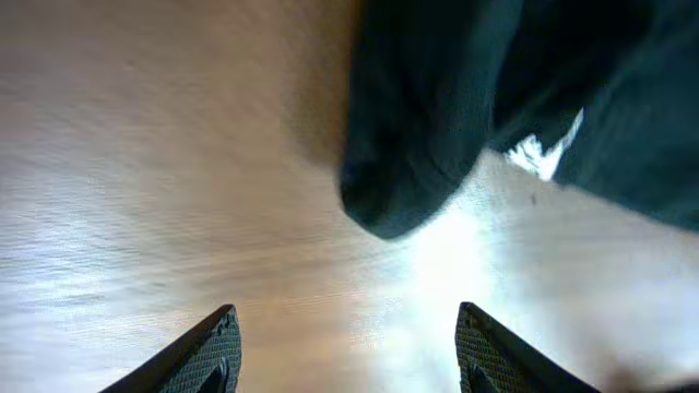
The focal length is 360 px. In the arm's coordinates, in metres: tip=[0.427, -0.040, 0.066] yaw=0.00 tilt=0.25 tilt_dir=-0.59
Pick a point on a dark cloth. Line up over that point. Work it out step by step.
Dark cloth: at (597, 49)
Where the gripper would land: (313, 181)
Gap right in the picture ≈ 0.116 m
Gap up in the picture ≈ 0.052 m
Picture right, in the arm's axes = (cos(yaw), sin(yaw)) = (cos(0.00), sin(0.00)) = (1.000, 0.000)
Picture up, in the arm's axes = (-sin(yaw), cos(yaw)) = (0.000, 1.000)
Move = gap right * picture right + gap up * picture up = 0.116 * (1.000, 0.000) + 0.052 * (0.000, 1.000) = (0.116, 0.052) m
New position = tip + move = (0.427, -0.040) + (0.116, 0.052) = (0.543, 0.012) m
Distance to move = sqrt(0.116^2 + 0.052^2) = 0.127 m
Lined up before the move (within 0.02 m)? 0.127 >= 0.02, so no
